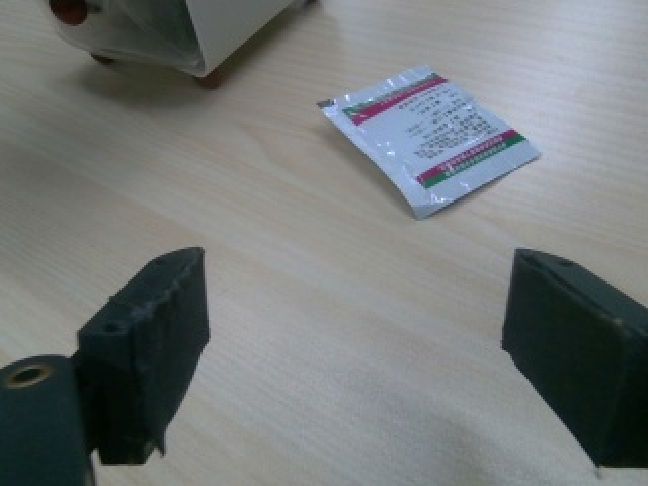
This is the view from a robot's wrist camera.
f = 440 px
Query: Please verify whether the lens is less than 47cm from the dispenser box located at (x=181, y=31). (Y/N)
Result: Y
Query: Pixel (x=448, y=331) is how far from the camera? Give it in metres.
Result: Roughly 0.152m
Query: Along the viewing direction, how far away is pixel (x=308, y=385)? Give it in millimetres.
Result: Roughly 145mm
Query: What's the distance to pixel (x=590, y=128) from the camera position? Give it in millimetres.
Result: Roughly 209mm
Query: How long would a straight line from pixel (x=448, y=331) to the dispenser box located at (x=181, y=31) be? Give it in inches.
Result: Roughly 7.6in
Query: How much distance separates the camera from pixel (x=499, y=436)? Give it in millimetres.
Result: Roughly 131mm
